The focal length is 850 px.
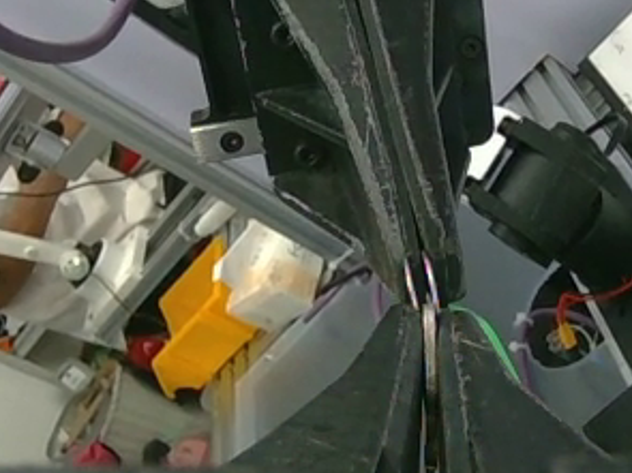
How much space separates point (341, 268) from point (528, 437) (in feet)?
2.786

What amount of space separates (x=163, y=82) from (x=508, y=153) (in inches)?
15.28

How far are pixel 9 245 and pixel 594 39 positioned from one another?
1.054m

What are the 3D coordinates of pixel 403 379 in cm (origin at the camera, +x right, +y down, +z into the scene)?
(1.1, 1.8, 10.8)

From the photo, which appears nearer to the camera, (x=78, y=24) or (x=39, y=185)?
(x=78, y=24)

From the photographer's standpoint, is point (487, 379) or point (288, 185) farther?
point (288, 185)

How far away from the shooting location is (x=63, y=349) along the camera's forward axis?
10.759 ft

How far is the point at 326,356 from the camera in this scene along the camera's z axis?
35.82 inches

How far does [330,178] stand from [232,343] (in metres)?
0.896

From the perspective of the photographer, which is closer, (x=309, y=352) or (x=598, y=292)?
(x=598, y=292)

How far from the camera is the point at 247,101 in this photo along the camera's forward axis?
0.737 ft

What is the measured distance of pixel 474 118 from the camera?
8.62 inches

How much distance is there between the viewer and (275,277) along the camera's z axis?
3.190 ft

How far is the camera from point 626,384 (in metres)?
0.559

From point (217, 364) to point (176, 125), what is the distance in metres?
0.382

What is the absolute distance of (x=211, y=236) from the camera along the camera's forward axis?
1.447 m

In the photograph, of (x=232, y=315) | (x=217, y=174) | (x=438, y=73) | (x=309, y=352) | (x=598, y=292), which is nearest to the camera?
(x=438, y=73)

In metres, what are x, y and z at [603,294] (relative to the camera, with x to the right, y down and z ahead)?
(0.210, 0.043, 0.598)

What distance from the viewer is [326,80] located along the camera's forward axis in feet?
0.538

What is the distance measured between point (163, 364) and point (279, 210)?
33.0 cm

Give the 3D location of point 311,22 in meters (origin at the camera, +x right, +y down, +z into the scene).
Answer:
(-0.001, -0.042, 0.167)

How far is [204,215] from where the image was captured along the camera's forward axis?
54.54 inches

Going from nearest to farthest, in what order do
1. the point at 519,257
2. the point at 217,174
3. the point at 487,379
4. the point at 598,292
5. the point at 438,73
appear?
the point at 487,379 < the point at 438,73 < the point at 598,292 < the point at 519,257 < the point at 217,174
